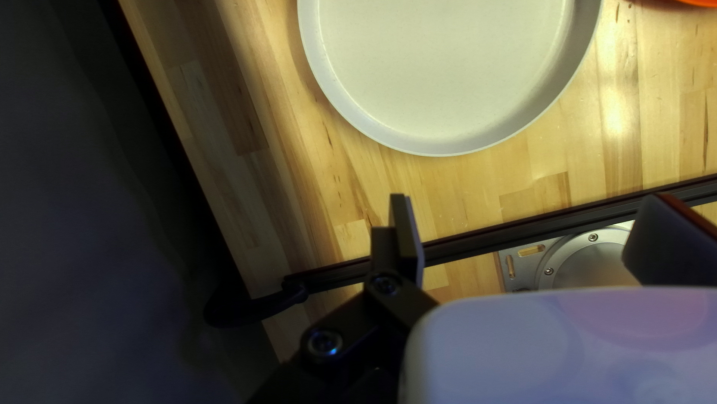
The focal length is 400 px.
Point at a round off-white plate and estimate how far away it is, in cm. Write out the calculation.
Pixel: (441, 72)
Edge pixels: (316, 77), (571, 77)
Apparent size = 571 - 316 = 255 px
Real size ≈ 22.3 cm
Distance = focal length * real size / apparent size = 400 * 22.3 / 255 = 35.0 cm
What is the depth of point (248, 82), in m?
0.37
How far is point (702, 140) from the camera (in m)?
0.38
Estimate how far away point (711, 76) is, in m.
0.36
